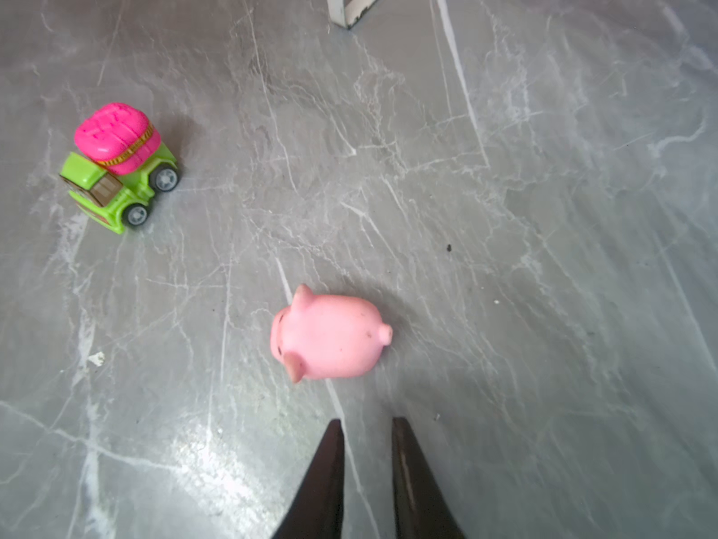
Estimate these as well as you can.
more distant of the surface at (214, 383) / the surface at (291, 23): The surface at (291, 23).
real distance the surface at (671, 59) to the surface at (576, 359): 16.9 cm.
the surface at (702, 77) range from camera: 15.4 cm.
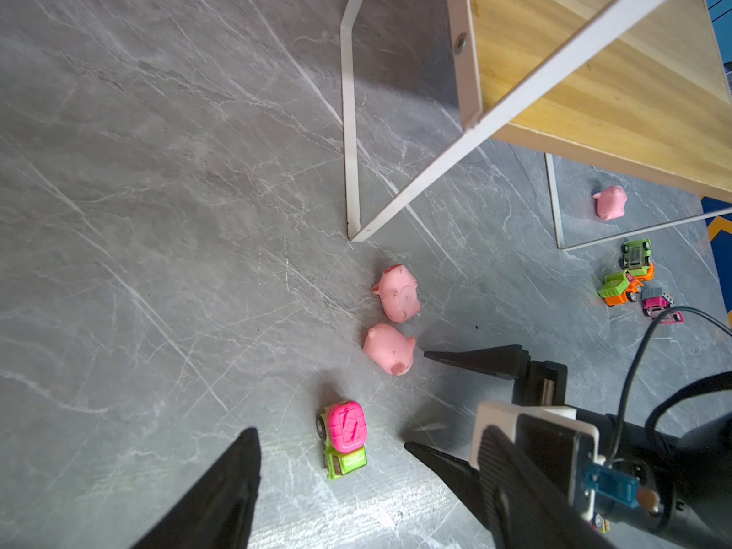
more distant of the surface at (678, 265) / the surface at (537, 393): The surface at (678, 265).
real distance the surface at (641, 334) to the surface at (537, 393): 33.7 cm.
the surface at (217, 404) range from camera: 21.2 cm.
